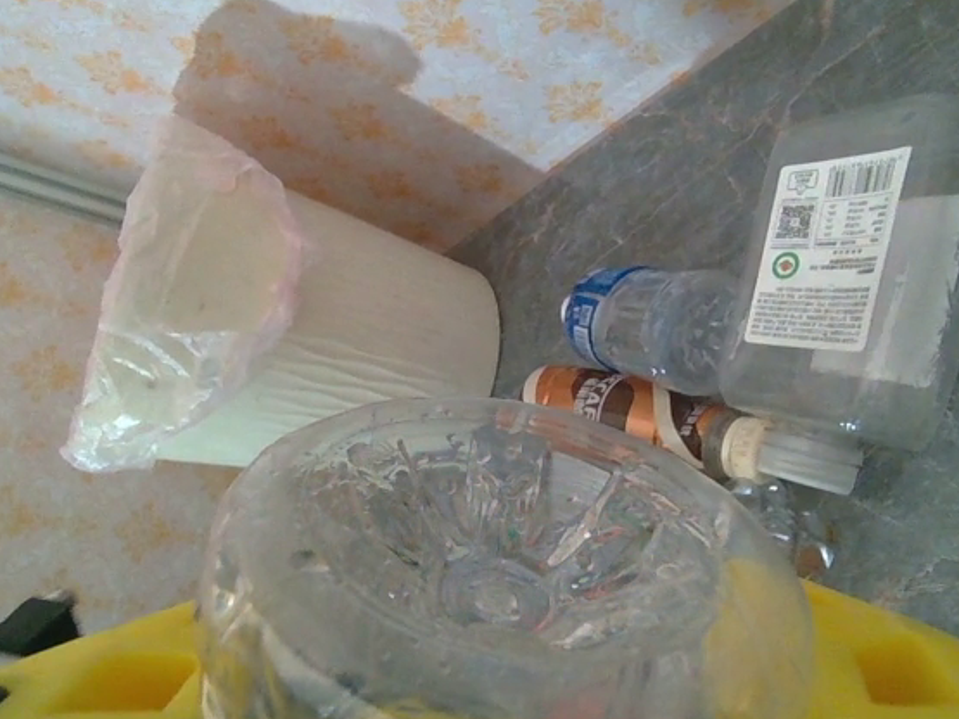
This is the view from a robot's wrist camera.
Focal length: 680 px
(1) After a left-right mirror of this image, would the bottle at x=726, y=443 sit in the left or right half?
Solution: left
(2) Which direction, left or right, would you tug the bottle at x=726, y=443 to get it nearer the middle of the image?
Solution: left
